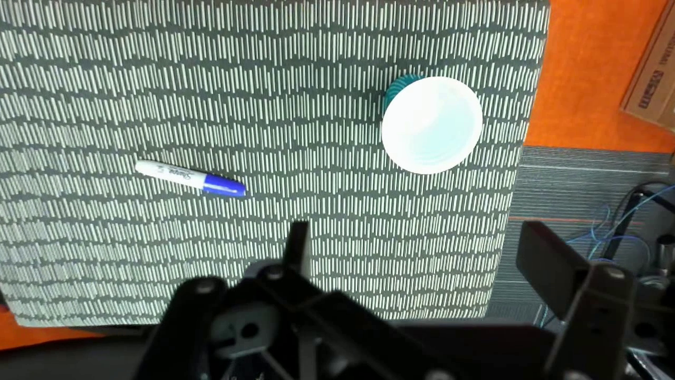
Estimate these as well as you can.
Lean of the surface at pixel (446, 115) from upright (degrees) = 87
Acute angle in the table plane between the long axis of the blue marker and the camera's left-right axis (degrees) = 20
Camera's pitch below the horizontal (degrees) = 63
